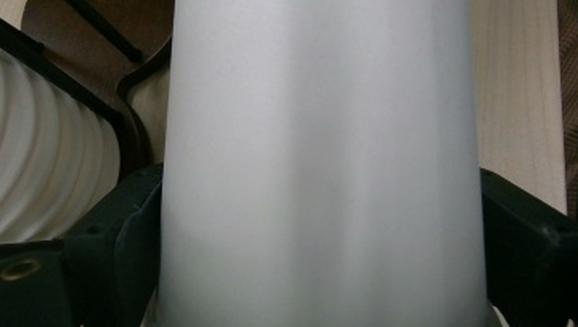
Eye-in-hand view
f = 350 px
Prompt: Need depth of the cup wall at (320, 159) from the camera. Answer in a sentence.
Response: The z-distance from the camera to the cup wall at (320, 159) is 5.4 centimeters.

Prompt: farther from camera: the spot at pixel (240, 18) or the spot at pixel (21, 64)? Answer in a sentence.
Response: When the spot at pixel (240, 18) and the spot at pixel (21, 64) are compared by camera distance, the farther is the spot at pixel (21, 64).

Prompt: Estimate how far from the lens the spot at pixel (532, 32) is. Answer in a sentence.
Response: The camera is separated from the spot at pixel (532, 32) by 17.7 centimeters.

Prompt: I need the actual distance from the spot at pixel (511, 255) to the spot at pixel (532, 32), not the on-screen one. Answer in a sentence.
Response: The vector from the spot at pixel (511, 255) to the spot at pixel (532, 32) has a length of 16.2 centimeters.

Prompt: Report the point-to-point distance between the spot at pixel (522, 146) and the cup wall at (320, 159). Answer in a sentence.
Response: In the real scene, the spot at pixel (522, 146) and the cup wall at (320, 159) are separated by 15.0 centimeters, point to point.

Prompt: Compute the depth of the spot at pixel (293, 143) in camera coordinates. Answer in a sentence.
Response: Along the camera's viewing axis, the spot at pixel (293, 143) is 5.4 centimeters out.

Prompt: At what distance from the camera does the spot at pixel (89, 7) appear? Answer in a sentence.
Response: In this image, the depth of the spot at pixel (89, 7) is roughly 14.8 centimeters.

